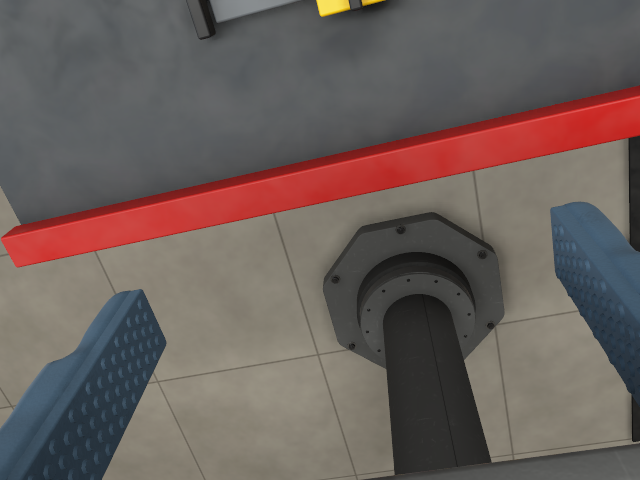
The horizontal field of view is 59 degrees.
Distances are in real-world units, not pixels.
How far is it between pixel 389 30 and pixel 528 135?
0.126 metres

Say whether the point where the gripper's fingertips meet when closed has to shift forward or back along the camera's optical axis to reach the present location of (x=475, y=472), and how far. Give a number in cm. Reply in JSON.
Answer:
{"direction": "back", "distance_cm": 9.1}

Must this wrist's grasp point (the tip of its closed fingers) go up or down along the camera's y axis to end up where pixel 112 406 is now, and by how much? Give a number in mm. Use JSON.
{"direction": "down", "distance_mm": 28}

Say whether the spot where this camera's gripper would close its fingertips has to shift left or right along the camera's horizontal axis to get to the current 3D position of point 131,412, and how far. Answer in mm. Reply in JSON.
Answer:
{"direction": "left", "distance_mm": 53}

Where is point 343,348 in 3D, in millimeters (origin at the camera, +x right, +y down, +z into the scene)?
(67, 309, 1599)

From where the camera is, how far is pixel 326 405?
66.88 inches

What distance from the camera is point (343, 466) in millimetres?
1812

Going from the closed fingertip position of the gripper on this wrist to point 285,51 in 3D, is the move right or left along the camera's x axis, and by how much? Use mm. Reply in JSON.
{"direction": "left", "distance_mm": 32}

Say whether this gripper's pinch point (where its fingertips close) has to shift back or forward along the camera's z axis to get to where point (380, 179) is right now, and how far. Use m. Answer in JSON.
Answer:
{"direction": "forward", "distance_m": 0.274}

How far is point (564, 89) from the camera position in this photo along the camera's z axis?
0.415m

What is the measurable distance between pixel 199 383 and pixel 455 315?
31.63 inches

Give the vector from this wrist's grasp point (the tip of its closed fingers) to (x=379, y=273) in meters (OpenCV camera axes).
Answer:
(0.139, 0.071, 1.218)

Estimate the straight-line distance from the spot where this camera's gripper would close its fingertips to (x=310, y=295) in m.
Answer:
1.378

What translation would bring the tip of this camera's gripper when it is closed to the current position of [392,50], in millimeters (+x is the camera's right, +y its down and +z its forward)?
(47, -150, 256)

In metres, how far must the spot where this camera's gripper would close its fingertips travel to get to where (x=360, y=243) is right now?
1.243

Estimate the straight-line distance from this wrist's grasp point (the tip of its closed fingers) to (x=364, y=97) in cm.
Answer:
29.8

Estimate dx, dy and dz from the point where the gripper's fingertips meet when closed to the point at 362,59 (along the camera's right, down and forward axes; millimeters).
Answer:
(25, -144, 260)

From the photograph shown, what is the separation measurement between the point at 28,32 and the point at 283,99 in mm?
195

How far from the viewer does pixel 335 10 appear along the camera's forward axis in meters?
0.358

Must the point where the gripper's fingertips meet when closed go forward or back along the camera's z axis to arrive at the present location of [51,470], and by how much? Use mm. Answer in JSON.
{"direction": "back", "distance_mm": 46}
